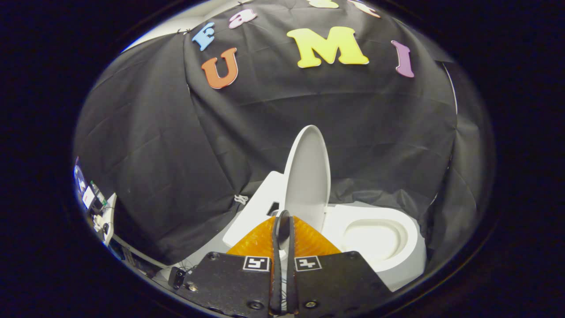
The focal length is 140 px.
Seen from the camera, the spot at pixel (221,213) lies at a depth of 109.5 centimeters.
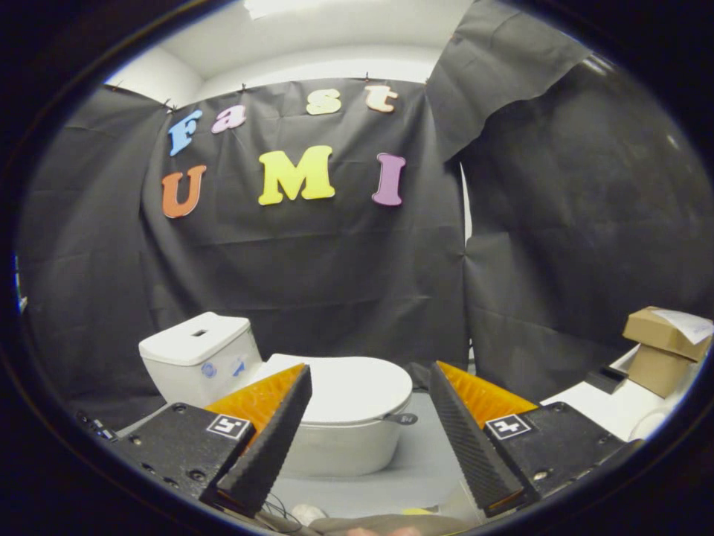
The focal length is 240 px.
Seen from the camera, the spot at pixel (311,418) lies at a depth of 39.6 centimeters.
